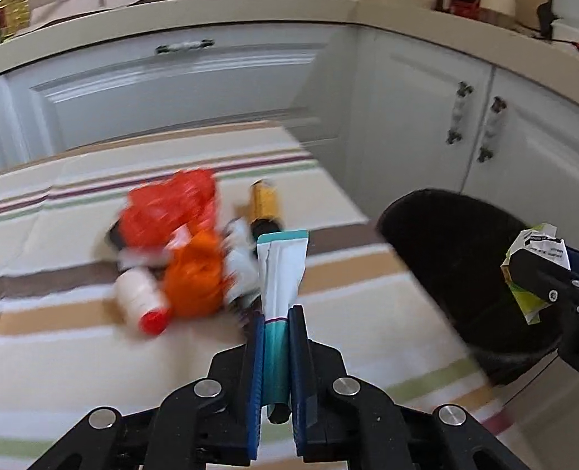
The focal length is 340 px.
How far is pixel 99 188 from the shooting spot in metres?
0.312

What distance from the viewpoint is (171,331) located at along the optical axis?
7.43 inches

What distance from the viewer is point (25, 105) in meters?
0.517

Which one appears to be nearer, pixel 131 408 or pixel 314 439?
pixel 314 439

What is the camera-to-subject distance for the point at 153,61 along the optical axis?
0.596m

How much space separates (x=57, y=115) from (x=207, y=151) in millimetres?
470

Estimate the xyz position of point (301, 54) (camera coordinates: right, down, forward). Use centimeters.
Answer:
(3.1, -41.9, 71.3)

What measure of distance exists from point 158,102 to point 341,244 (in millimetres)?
590

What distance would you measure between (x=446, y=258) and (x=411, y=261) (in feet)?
0.206

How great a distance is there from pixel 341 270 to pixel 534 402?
0.583 metres

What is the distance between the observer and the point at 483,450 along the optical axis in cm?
5.2

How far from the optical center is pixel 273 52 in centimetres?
68.8

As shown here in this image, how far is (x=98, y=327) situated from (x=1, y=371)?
0.258ft

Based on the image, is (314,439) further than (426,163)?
No

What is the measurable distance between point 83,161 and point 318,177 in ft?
0.934

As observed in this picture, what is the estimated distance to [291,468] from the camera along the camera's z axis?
13.1cm

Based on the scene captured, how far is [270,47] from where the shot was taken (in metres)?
0.677

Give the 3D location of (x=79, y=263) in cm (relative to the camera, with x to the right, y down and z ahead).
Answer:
(-16.0, 2.2, 22.5)

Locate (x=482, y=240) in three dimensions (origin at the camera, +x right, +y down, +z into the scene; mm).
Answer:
(291, 8, 457)

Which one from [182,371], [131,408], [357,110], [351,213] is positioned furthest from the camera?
[357,110]

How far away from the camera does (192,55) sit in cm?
62.2

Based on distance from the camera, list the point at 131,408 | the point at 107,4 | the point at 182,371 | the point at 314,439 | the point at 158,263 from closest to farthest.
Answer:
the point at 314,439, the point at 131,408, the point at 182,371, the point at 158,263, the point at 107,4

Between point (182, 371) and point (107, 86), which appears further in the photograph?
point (107, 86)
